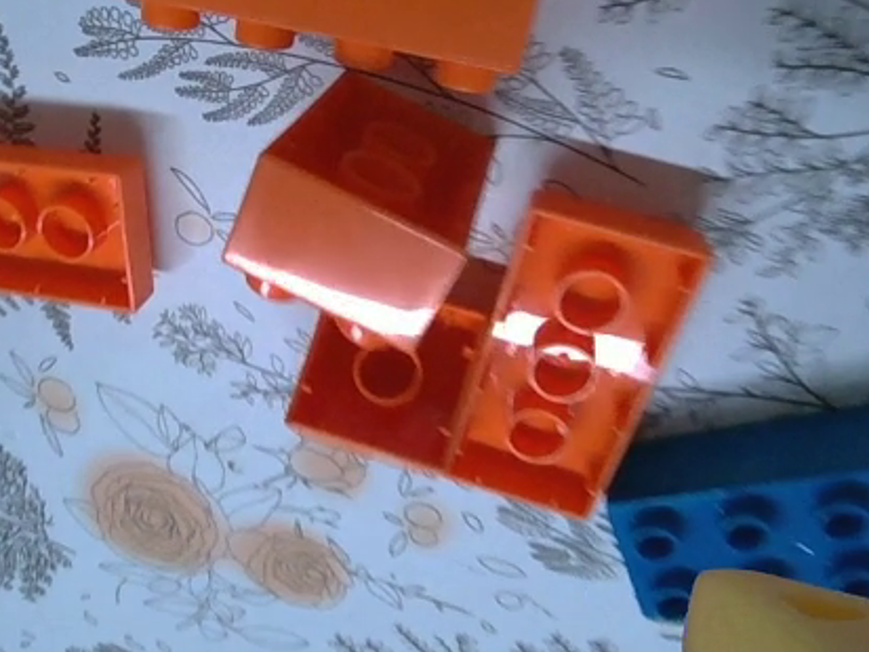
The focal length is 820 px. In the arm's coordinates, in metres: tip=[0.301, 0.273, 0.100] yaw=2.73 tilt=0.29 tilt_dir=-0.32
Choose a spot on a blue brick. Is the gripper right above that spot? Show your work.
Blue brick: pixel (813, 503)
Where the gripper would land: (439, 310)
Gap right in the image ≈ 0.070 m
Gap up in the image ≈ -0.026 m
Image right, in the arm's axes = (cos(yaw), sin(yaw)) = (cos(2.73), sin(2.73)) = (-0.916, 0.400)
Image up, in the arm's axes = (-sin(yaw), cos(yaw)) = (-0.400, -0.916)
Move = gap right * image right + gap up * image up = 0.070 * (-0.916, 0.400) + (-0.026) * (-0.400, -0.916) = (-0.054, 0.052) m
Goal = tip + move = (0.301, 0.273) + (-0.054, 0.052) = (0.247, 0.325) m
Length of the move = sqrt((-0.054)^2 + 0.052^2) = 0.075 m
Lined up (within 0.02 m)? 0.075 >= 0.02, so no
